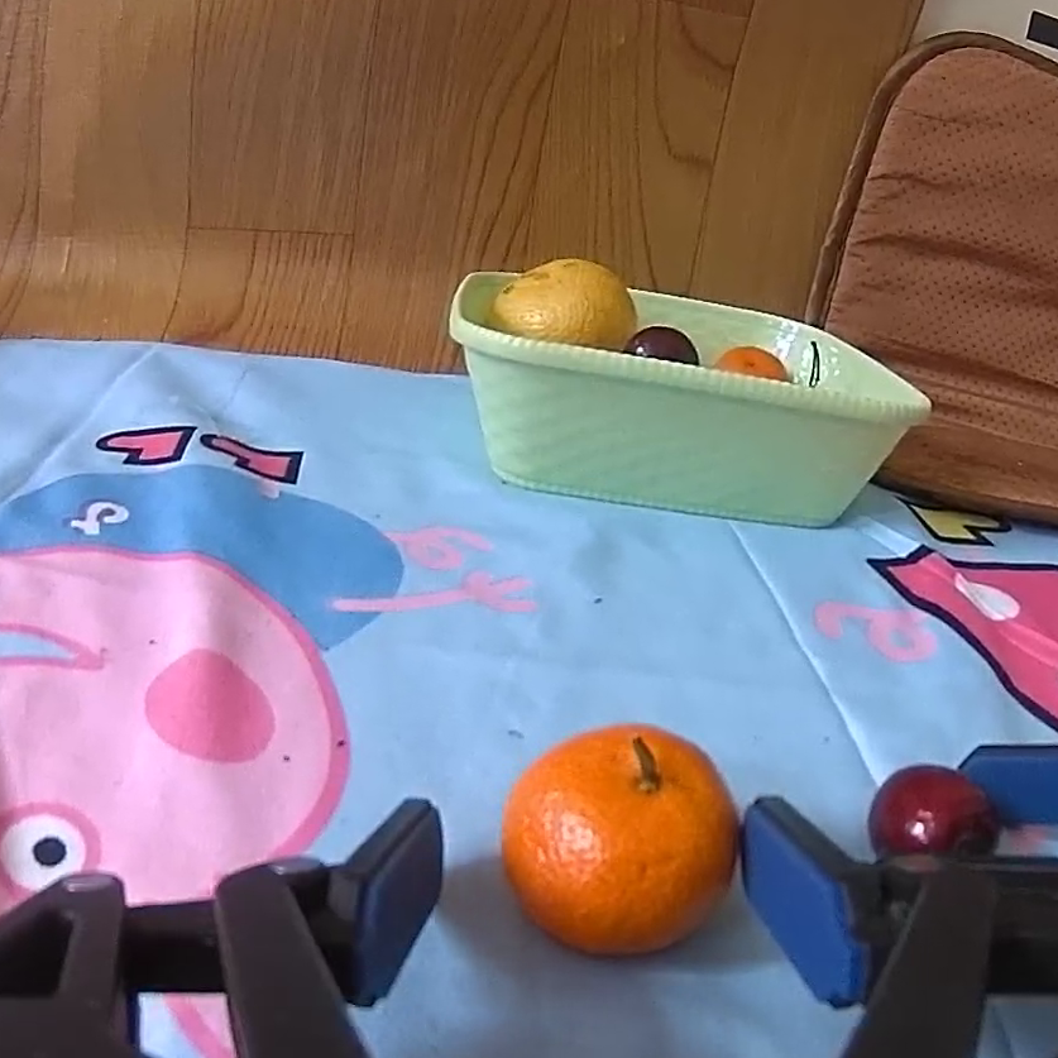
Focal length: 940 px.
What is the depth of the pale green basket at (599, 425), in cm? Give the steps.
Physical size ≈ 15.0 cm
Opposite edges: (469, 374), (904, 434)
Apparent size = √((904 − 469)² + (434 − 374)²) = 439 px
Depth = focal length × physical size / apparent size = 940 × 15.0 / 439 = 32.1 cm
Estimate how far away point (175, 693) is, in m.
0.193
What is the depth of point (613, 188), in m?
0.451
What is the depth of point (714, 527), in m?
0.318
